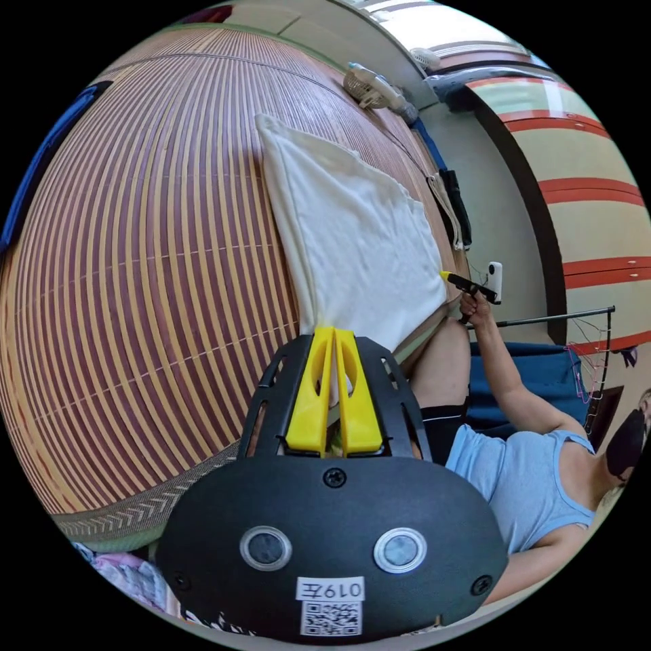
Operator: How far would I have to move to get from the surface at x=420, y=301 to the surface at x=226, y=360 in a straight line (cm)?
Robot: 46.4 cm
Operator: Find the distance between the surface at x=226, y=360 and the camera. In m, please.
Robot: 0.153 m
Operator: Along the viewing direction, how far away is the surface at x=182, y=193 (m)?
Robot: 0.117 m
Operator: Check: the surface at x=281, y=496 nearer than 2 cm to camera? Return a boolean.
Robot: False
